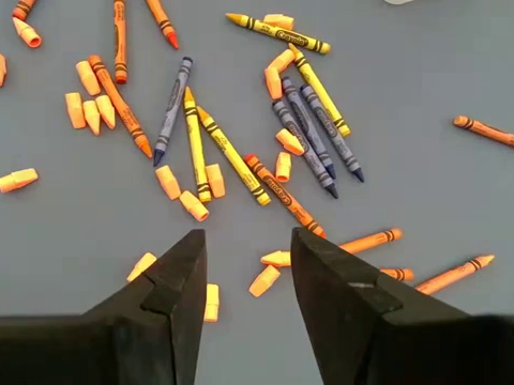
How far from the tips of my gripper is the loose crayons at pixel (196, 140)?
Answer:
It measures 16.6 cm.
